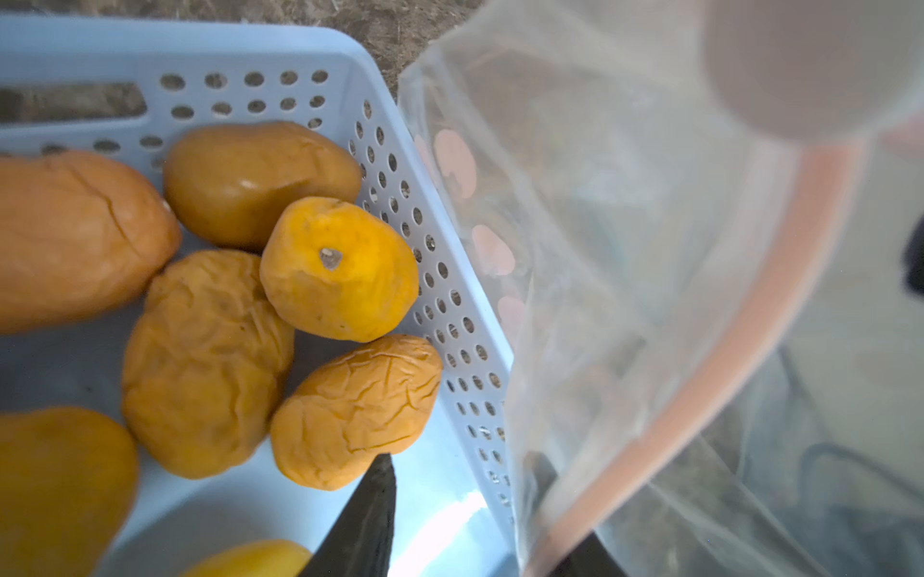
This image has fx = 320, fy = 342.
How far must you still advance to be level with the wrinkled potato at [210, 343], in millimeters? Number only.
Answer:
39
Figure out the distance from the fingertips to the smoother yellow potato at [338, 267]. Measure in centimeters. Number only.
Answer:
7.6
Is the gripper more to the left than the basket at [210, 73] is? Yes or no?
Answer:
no
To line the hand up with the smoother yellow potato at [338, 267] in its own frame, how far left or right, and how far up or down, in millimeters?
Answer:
left by 44, up by 40
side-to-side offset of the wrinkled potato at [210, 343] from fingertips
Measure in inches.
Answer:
left by 3.7
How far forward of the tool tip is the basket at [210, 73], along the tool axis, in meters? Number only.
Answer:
0.091
